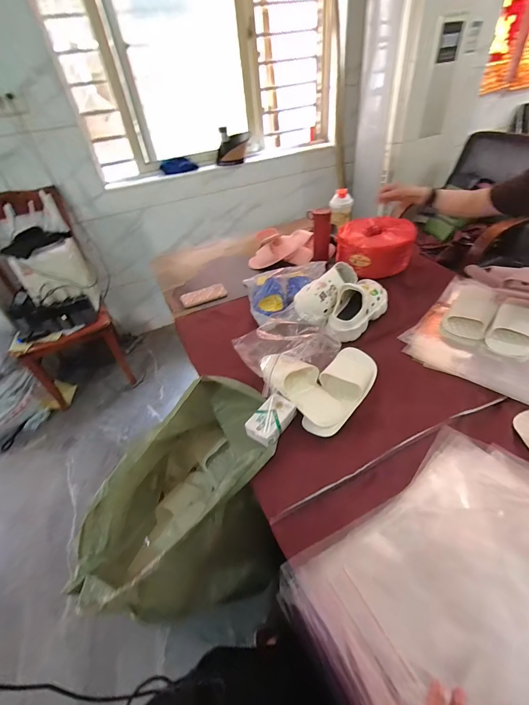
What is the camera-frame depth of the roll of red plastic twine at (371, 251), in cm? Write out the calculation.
Edges: (336, 246), (414, 246)
Real span across the line of sight ≈ 29.1 cm
Span in the image = 414 - 336 = 78 px
Focal length ≈ 300 px
Distance from the camera = focal length * real span / span in the image = 300 * 29.1 / 78 = 111.9 cm
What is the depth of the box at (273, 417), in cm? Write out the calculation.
Edges: (286, 399), (254, 440)
Real span across the line of sight ≈ 11.3 cm
Span in the image = sqrt((286 - 254)^2 + (440 - 399)^2) = 52 px
Distance from the camera = focal length * real span / span in the image = 300 * 11.3 / 52 = 65.2 cm
